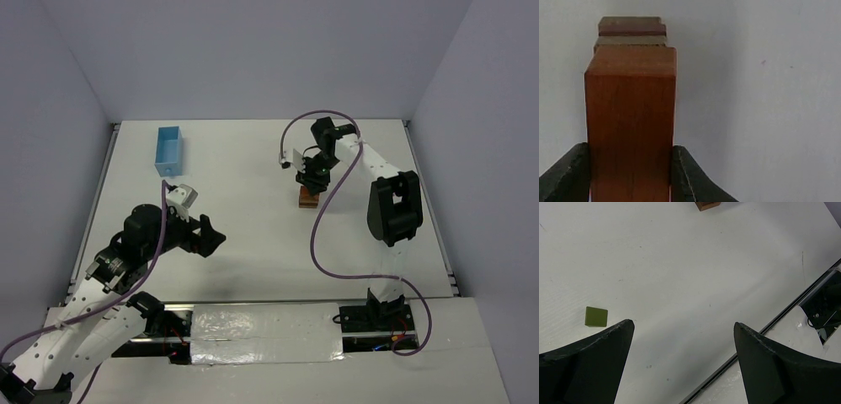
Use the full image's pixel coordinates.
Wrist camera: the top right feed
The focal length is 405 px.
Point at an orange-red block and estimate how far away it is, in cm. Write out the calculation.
Pixel: (630, 128)
Endpoints: (588, 129), (673, 133)
Apparent size = √((673 − 588)² + (133 − 129)²) = 85 px
True size ≈ 3.0 cm
Depth = focal length × true size / apparent size = 405 × 3.0 / 85 = 14.3 cm
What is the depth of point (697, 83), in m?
0.216
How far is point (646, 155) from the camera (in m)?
0.147
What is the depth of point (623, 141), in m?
0.145
